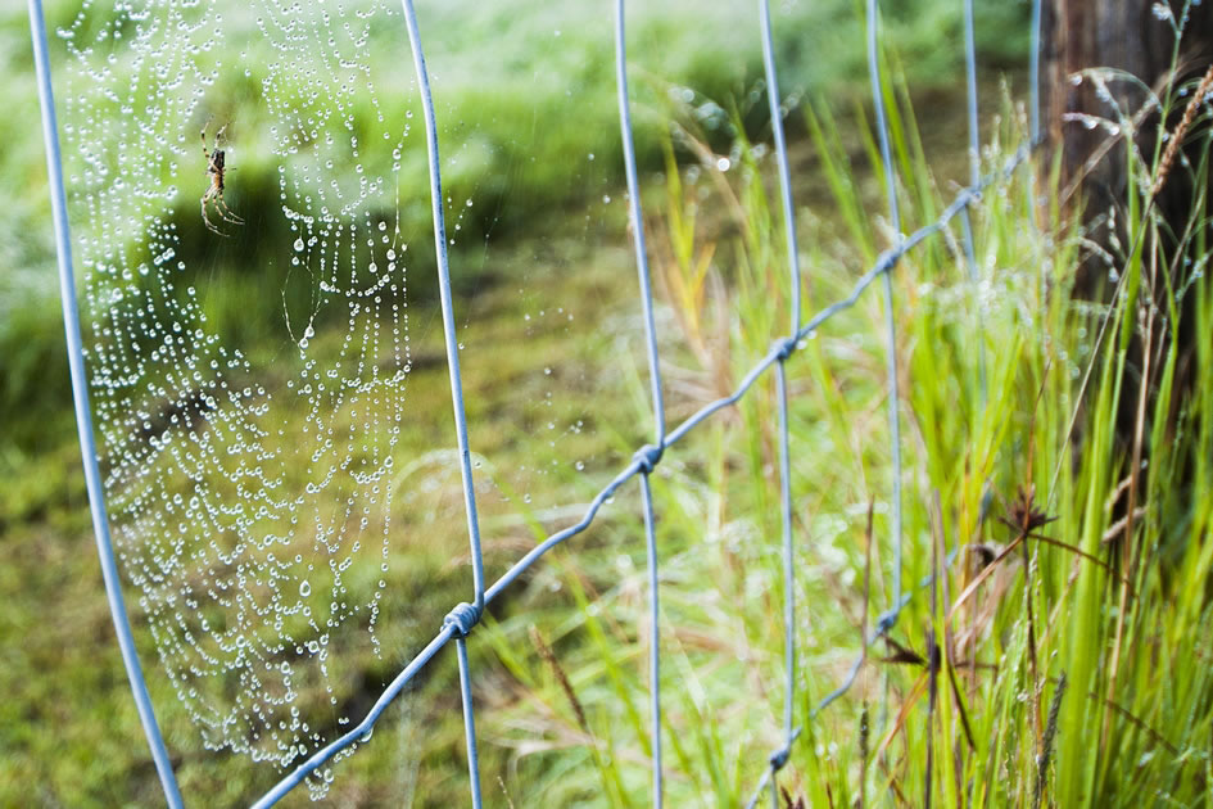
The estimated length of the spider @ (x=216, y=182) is 3.1 centimeters.
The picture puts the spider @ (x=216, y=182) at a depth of 46.2 centimeters.
